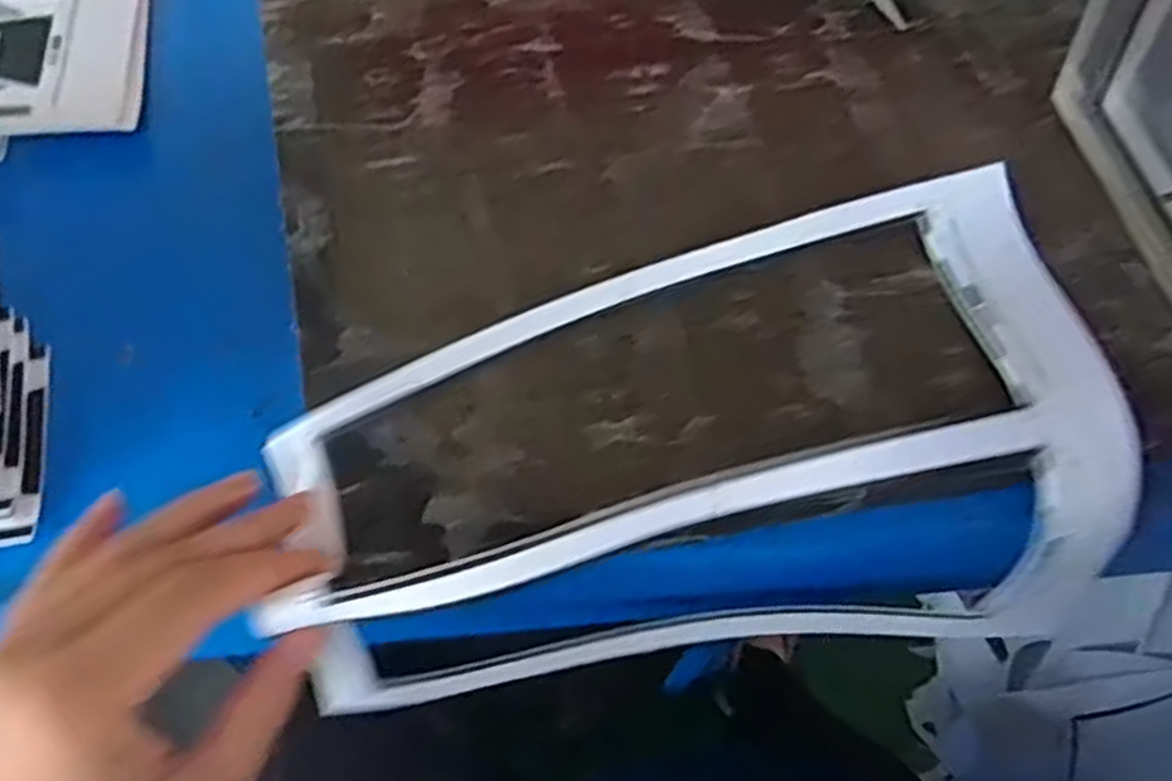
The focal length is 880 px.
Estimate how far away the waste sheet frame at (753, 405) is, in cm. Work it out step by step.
Endpoints: (276, 484), (1124, 389)
Real span ≈ 35.3 cm
Apparent span = √((1124 - 276)² + (484 - 389)²) = 853 px
Distance from the camera = focal length · real span / apparent span = 880 · 35.3 / 853 = 36.4 cm
